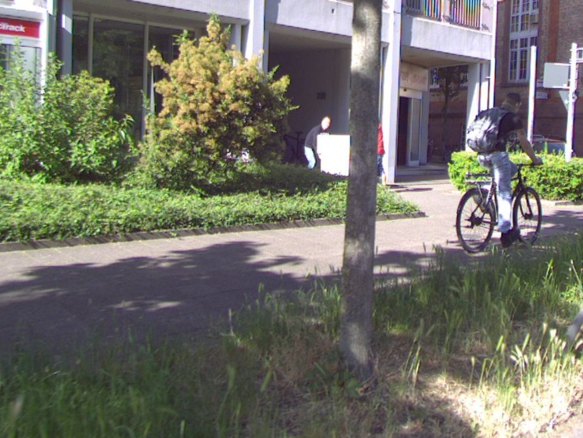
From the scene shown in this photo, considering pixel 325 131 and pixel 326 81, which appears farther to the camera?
pixel 326 81

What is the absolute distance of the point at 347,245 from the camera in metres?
7.40

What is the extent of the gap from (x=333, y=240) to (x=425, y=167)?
12128 mm

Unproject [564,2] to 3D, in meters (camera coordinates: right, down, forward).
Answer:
(13.54, -10.32, 31.72)

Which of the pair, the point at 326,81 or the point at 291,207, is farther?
the point at 326,81

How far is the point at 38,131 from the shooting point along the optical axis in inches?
318

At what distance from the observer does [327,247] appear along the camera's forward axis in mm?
7143

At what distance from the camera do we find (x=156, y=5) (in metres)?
11.6

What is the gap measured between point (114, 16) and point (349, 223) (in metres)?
7.17

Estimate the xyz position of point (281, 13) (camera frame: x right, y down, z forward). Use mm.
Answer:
(-201, -4082, 13307)

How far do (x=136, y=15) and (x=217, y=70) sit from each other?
17.9ft

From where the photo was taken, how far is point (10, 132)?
7898 millimetres

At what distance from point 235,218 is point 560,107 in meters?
28.6

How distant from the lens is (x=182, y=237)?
23.8ft

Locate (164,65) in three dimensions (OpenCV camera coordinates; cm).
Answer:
(-152, -176, 774)

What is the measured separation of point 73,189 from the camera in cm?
730

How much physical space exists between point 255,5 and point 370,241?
272 inches

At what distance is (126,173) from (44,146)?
1.03m

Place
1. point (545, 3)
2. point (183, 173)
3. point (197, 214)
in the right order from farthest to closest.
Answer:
1. point (545, 3)
2. point (183, 173)
3. point (197, 214)

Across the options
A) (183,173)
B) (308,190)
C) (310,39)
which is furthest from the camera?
(310,39)

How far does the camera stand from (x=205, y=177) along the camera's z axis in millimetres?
8859

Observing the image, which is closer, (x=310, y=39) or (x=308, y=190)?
(x=308, y=190)

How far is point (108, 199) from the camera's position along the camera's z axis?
7.35m
